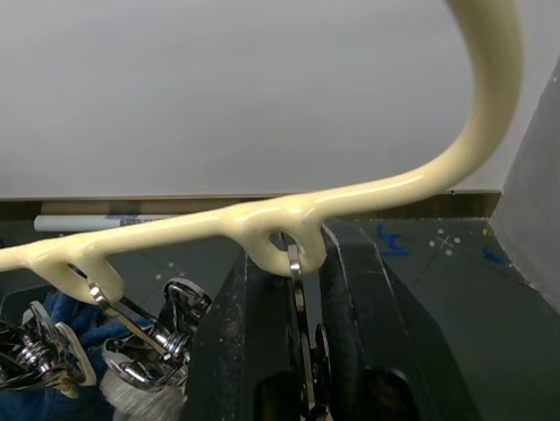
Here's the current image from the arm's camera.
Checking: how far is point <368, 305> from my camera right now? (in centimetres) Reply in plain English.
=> Seen from the camera, point <368, 305> lies at a depth of 6.9 cm.
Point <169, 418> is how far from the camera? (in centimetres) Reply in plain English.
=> The depth of point <169, 418> is 10.5 cm.
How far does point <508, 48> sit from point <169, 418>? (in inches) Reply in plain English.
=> The distance separating point <169, 418> and point <508, 48> is roughly 4.0 in.
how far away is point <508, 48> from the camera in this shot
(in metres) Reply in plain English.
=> The z-distance from the camera to point <508, 48> is 0.063 m.
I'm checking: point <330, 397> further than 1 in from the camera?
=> Yes
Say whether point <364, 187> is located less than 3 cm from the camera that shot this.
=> No
